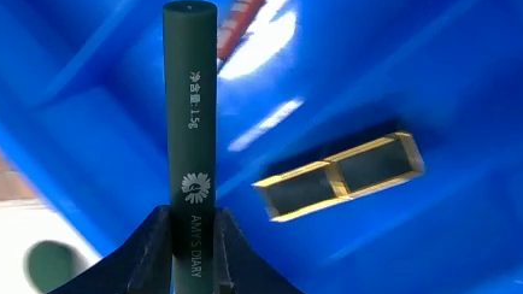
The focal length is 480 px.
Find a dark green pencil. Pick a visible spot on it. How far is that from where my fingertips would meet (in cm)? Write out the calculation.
Where the fingertips would meet: at (193, 219), depth ≈ 14.9 cm
Dark green pencil: at (189, 19), depth ≈ 10.7 cm
Forward = object depth - fingertip depth = 10.7 - 14.9 = -4.2 cm
Right of the fingertips ≈ 0.1 cm
Down from the fingertips ≈ -5.0 cm
Total distance = sqrt(forward^2 + right^2 + down^2) = sqrt((-4.2)^2 + 0.1^2 + (-5.0)^2) = 6.5 cm
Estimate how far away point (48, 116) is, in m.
0.220
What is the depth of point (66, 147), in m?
0.217
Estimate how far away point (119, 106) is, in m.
0.263
